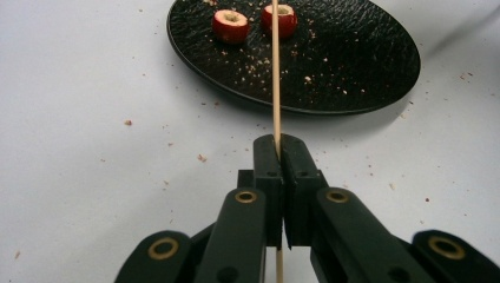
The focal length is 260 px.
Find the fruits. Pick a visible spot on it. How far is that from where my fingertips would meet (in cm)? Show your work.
Where the fingertips would meet: at (272, 158), depth ~ 11.4 cm
Fruits: at (230, 25), depth ~ 19.3 cm
Ahead = object depth - fingertip depth = 19.3 - 11.4 = 7.9 cm
Right of the fingertips ~ -2.4 cm
Down from the fingertips ~ -9.5 cm
Straight-line distance = sqrt(ahead**2 + right**2 + down**2) = sqrt(7.9**2 + (-2.4)**2 + (-9.5)**2) = 12.6 cm
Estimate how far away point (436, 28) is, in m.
0.288
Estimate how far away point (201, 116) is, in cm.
17.3
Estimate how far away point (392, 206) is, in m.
0.147
